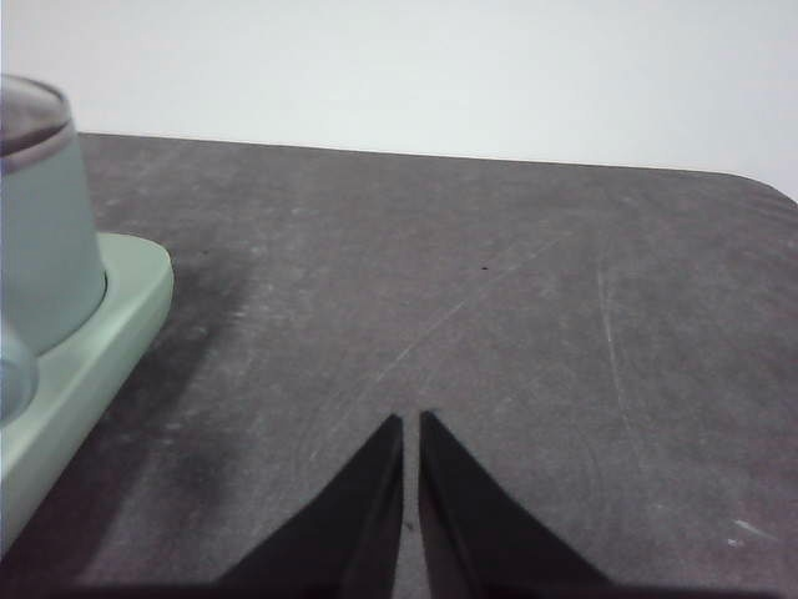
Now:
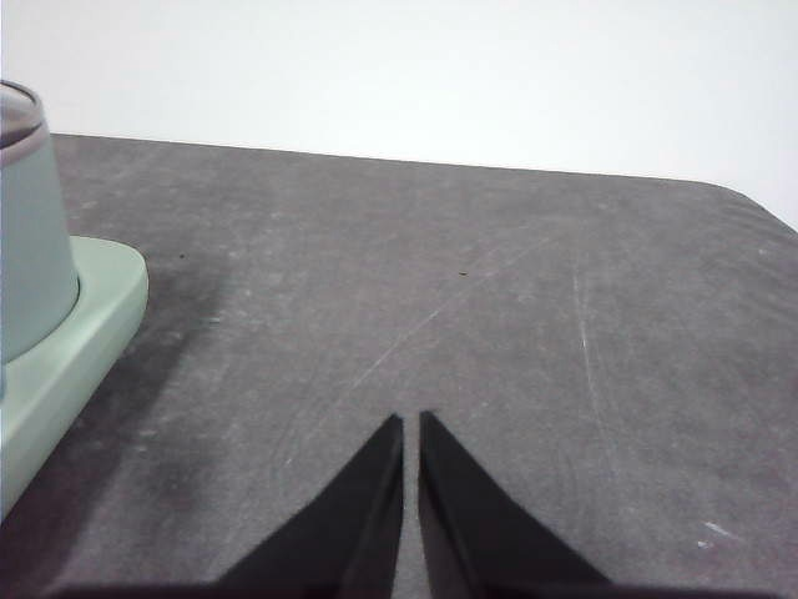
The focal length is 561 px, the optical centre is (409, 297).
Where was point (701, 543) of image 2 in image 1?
[731, 541]
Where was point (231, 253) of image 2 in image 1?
[253, 249]
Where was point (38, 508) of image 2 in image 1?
[68, 500]
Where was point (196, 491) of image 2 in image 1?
[222, 483]
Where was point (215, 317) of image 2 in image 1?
[238, 312]
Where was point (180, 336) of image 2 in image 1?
[205, 330]
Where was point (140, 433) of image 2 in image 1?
[167, 426]
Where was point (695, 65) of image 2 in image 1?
[720, 55]
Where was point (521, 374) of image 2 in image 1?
[545, 369]
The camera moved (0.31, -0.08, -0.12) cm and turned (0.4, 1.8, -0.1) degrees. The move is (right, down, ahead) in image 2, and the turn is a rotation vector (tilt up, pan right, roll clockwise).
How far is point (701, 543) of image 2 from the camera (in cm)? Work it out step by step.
Match in image 1: (731, 541)
Lens distortion: small
Corrected for the turn = (731, 541) rotated by (-0.4, -1.8, 0.1) degrees = (708, 542)
Shift in x = 708 − 701 = 7 px, too small to triangulate
Depth by eye ≈ 26.2 cm
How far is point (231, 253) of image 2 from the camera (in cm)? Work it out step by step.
Match in image 1: (253, 249)
Lens distortion: small
Corrected for the turn = (253, 249) rotated by (-0.4, -1.8, 0.1) degrees = (234, 252)
Shift in x = 234 − 231 = 3 px, too small to triangulate
Depth by eye ≈ 46.5 cm
